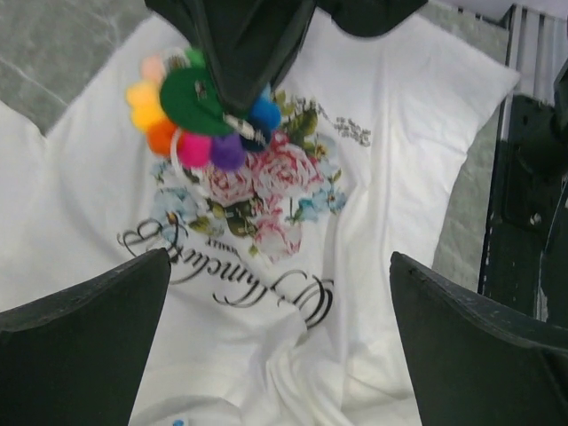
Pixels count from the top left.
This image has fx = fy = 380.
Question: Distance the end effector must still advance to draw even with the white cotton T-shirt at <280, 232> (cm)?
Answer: 15.7 centimeters

